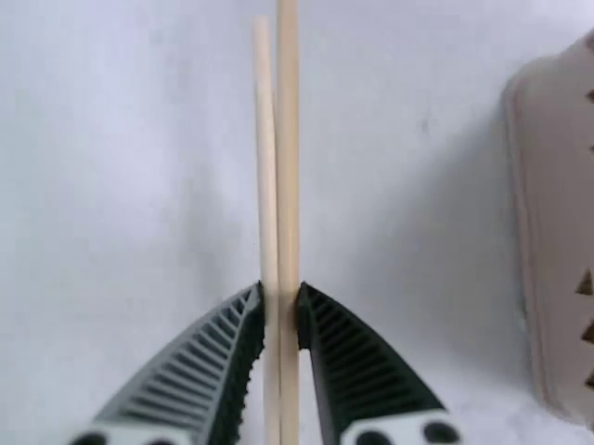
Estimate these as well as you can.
How far back from the lens is the spot at (116, 189)? (Unit: inches) Answer: ~7.1 inches.
depth from camera for the spot at (475, 427)
(Unit: inches) Answer: ~6.5 inches.
How far back from the lens is the spot at (53, 340)? (Unit: inches) Answer: ~7.1 inches.
Tell me how far it is between the spot at (53, 340) and the spot at (116, 189). (Unit: inches) Answer: ~2.8 inches.
From this vantage point, how far off is the spot at (206, 157)? (Unit: inches) Answer: ~7.0 inches.
Kindly provide the distance between the spot at (475, 427) and the spot at (129, 57). (Unit: inches) Answer: ~8.2 inches.
